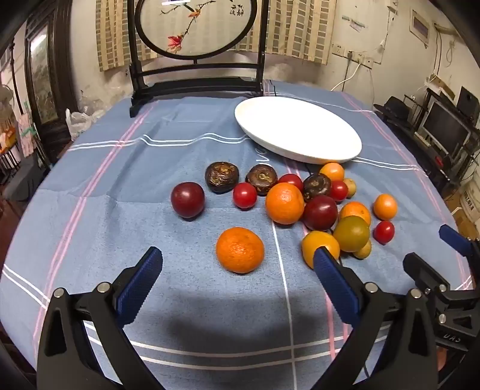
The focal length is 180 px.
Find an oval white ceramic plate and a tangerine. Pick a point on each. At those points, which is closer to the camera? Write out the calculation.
Oval white ceramic plate: pixel (299, 130), depth: about 34.6 cm
Tangerine: pixel (240, 251), depth: about 14.8 cm
Depths: 14.8 < 34.6
Closer: tangerine
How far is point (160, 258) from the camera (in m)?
0.103
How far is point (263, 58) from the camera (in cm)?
37.0
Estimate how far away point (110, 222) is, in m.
0.188
